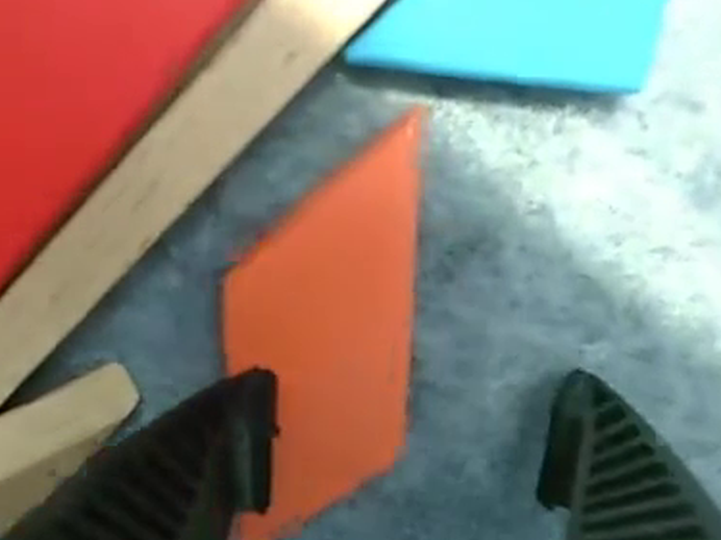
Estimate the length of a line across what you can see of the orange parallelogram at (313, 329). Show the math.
True size ≈ 2.7 cm
Edges: (218, 324), (411, 336)
Size in pixels = sqrt((411 - 218)^2 + (336 - 324)^2) = 193 px
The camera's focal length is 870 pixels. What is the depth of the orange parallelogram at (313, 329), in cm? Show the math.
Depth = focal length * true size / size in pixels = 870 * 2.7 / 193 = 12.2 cm
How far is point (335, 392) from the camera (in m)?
0.123
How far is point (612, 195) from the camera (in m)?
0.114
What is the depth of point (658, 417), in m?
0.128
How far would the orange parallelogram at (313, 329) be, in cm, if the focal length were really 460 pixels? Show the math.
Depth = focal length * true size / size in pixels = 460 * 2.7 / 193 = 6.4 cm
